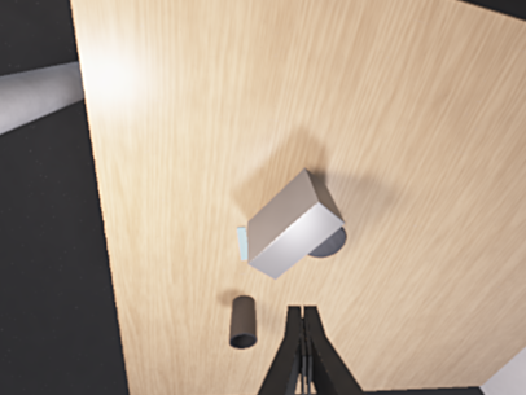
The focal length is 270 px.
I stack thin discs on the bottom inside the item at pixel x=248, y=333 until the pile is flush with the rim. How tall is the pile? 0.075 m.
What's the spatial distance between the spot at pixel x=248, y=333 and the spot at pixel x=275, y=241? 0.244 m.
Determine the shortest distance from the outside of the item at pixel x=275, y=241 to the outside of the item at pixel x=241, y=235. 0.010 m.
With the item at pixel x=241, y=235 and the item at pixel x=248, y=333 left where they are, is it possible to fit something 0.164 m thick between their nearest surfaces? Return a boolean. False
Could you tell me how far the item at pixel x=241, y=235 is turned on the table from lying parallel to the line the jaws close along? 89 degrees.
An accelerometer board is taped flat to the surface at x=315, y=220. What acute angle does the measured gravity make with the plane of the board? 90 degrees.
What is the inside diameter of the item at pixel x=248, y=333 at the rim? 0.047 m.
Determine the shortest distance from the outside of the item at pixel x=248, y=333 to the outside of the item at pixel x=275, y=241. 0.166 m.
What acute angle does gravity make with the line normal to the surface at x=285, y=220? 89 degrees.
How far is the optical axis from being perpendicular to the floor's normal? 57 degrees.
